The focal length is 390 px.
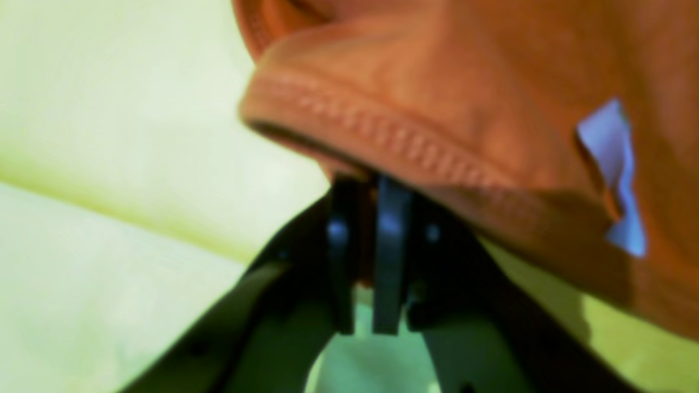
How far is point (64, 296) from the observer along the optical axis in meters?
0.136

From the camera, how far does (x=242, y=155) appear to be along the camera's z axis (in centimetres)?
12.6

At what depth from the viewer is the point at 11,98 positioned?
0.480 feet

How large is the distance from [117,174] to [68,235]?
0.090 feet

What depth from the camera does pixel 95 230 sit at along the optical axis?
136 mm

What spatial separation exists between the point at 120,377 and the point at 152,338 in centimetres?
1.8

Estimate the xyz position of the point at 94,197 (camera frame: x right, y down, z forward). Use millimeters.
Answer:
(-85, 1, 137)

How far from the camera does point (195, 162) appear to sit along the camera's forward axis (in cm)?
13.0

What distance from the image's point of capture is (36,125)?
0.144 meters

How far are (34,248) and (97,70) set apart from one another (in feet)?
0.212

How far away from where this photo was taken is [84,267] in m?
0.135

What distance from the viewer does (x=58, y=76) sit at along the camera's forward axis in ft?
0.469

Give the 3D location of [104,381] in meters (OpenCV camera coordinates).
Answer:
(-0.081, 0.062, 0.133)

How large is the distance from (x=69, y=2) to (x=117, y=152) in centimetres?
5.6

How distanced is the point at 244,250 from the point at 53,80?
92 mm

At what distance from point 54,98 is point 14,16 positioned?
3.5 cm

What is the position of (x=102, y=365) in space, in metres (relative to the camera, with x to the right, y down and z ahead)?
(-0.082, 0.057, 0.133)

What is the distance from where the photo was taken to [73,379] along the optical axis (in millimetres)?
135
